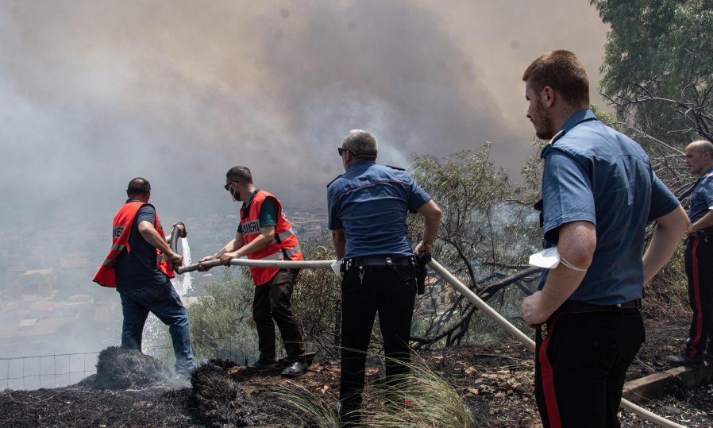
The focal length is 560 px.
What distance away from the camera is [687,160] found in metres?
4.84

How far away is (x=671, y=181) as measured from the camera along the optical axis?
26.0 ft

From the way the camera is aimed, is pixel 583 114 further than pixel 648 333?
No

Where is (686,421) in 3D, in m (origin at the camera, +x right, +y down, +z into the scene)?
(2.19, 1.38, 3.66)

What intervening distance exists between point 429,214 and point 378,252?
18.6 inches

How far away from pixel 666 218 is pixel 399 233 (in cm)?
146

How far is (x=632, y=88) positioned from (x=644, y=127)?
5.58 ft

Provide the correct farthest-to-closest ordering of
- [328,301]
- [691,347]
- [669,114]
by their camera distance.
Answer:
[669,114], [328,301], [691,347]

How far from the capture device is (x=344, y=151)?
11.0ft

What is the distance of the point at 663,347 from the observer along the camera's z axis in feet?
16.1

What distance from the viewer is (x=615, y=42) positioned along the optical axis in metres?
24.9

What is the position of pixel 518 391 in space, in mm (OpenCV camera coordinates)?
(1039, 1133, 3549)

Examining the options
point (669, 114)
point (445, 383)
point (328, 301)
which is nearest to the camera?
point (445, 383)

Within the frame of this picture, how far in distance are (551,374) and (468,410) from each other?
4.29ft

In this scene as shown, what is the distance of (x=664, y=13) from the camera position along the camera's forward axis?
22.4 metres

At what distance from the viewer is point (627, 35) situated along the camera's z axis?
23.8 metres

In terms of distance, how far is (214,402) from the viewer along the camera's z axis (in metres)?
3.29

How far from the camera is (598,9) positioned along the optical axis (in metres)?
25.2

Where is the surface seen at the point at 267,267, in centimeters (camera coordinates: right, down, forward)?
(-69, 41, 434)

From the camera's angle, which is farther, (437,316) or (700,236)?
(437,316)

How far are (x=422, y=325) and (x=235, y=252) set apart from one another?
25.8 feet

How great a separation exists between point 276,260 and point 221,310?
957 inches

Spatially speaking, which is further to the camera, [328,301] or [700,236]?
[328,301]
